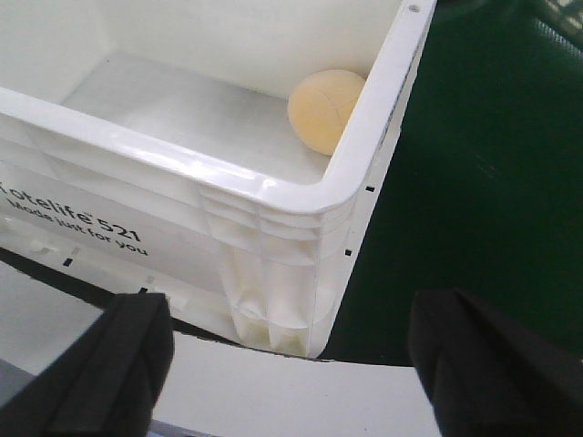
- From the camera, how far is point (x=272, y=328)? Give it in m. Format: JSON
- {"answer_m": 0.294}
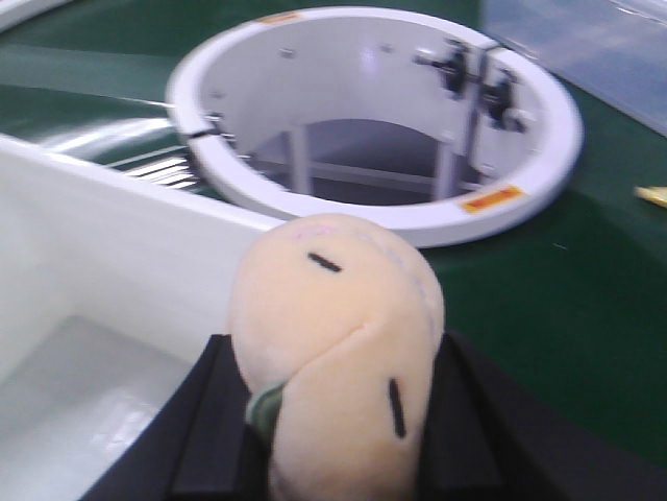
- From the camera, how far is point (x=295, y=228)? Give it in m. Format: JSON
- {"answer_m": 0.110}
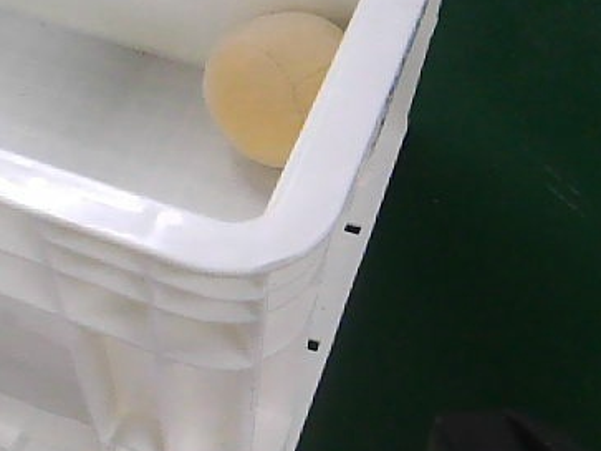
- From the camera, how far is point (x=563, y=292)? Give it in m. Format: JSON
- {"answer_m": 0.435}
